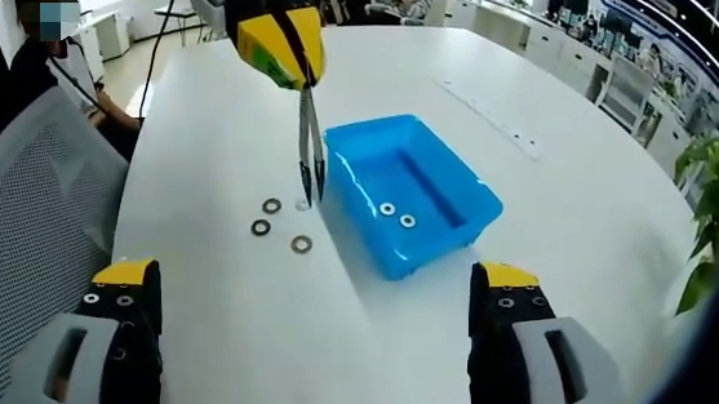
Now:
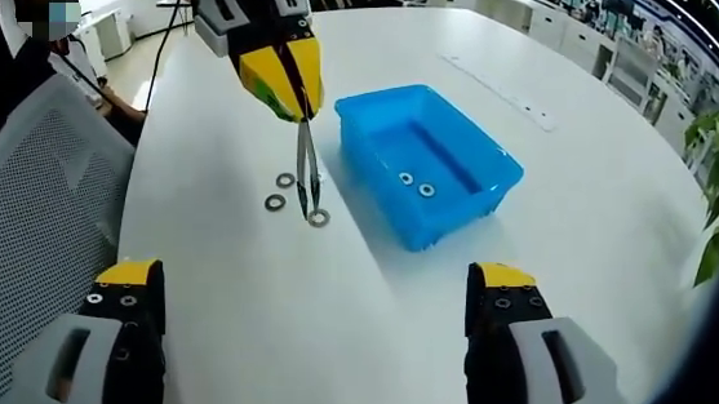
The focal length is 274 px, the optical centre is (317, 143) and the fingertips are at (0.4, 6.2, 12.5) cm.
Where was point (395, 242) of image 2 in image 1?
[374, 271]
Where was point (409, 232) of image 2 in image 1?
[388, 263]
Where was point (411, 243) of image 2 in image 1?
[389, 273]
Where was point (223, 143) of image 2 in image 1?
[215, 158]
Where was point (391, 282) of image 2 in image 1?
[369, 309]
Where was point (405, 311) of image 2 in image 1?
[381, 337]
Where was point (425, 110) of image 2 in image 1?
[412, 140]
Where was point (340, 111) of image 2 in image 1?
[326, 142]
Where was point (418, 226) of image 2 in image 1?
[397, 257]
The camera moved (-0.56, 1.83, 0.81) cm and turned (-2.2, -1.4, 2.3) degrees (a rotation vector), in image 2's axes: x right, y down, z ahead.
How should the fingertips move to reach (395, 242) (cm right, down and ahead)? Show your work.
In image 1: (374, 271)
Lens distortion: too large to triangulate
Depth by eye ≈ 21.0 cm
Right of the camera ≈ 6.4 cm
Down from the camera ≈ 8.1 cm
From the fingertips = (right, down, depth) - fingertips = (6.4, 8.1, 21.0) - (0.4, 6.2, 12.5) = (6.0, 1.9, 8.5) cm
If I closed now, would that point be between the fingertips? no
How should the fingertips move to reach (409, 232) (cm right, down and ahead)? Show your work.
In image 1: (388, 263)
Lens distortion: too large to triangulate
Depth by eye ≈ 19.4 cm
Right of the camera ≈ 7.1 cm
Down from the camera ≈ 6.9 cm
From the fingertips = (right, down, depth) - fingertips = (7.1, 6.9, 19.4) - (0.4, 6.2, 12.5) = (6.7, 0.7, 6.9) cm
If I closed now, would that point be between the fingertips? no
